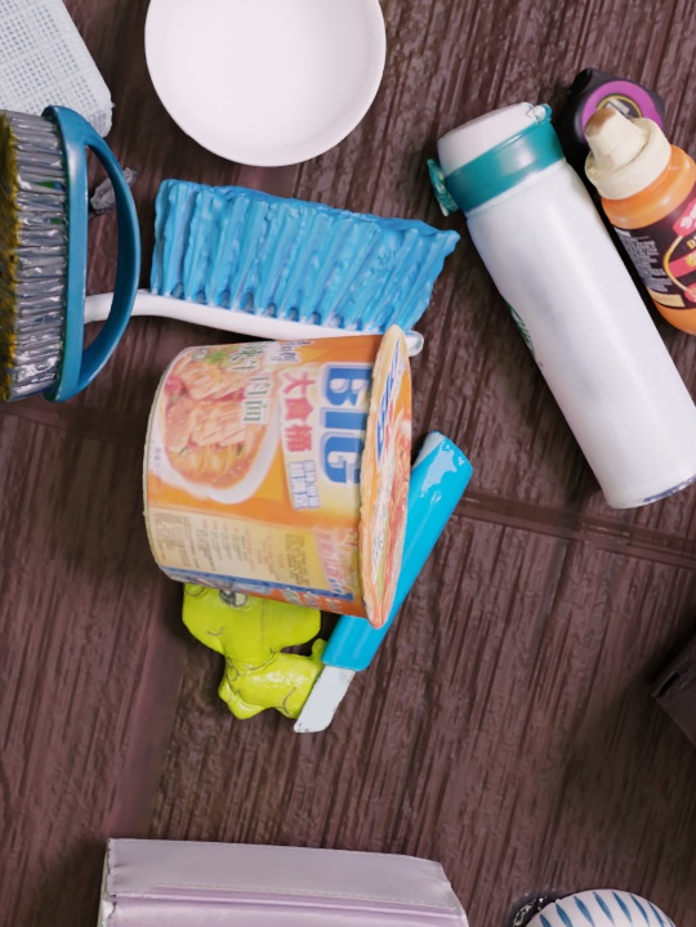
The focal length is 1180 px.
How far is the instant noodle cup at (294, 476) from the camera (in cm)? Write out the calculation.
Edges: (368, 335), (370, 624)
Real size: about 14.6 cm
Size in the image = sqrt((370 - 368)^2 + (624 - 335)^2) = 289 px
Distance = focal length * real size / size in the image = 1180 * 14.6 / 289 = 59.6 cm
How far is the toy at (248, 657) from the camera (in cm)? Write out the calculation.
Edges: (182, 622), (321, 622)
Real size: about 7.9 cm
Size in the image = 321 - 182 = 139 px
Distance = focal length * real size / size in the image = 1180 * 7.9 / 139 = 67.1 cm
